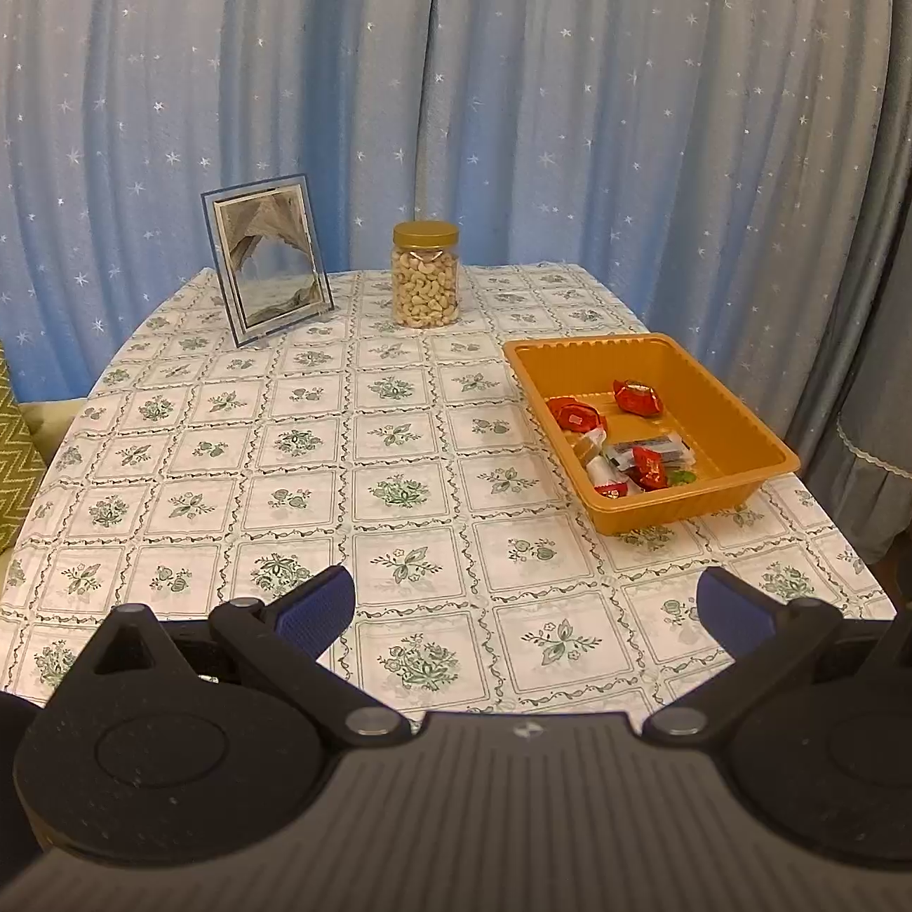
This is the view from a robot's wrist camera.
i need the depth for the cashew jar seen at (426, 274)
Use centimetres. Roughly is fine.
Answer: Around 68 centimetres.
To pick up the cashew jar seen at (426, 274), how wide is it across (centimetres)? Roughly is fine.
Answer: About 9 centimetres.
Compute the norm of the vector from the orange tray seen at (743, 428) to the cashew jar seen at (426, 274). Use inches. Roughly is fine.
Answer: Just about 18 inches.
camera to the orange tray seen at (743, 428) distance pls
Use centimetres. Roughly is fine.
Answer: Close to 49 centimetres.
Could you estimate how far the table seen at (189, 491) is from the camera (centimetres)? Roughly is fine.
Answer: Its depth is about 42 centimetres.
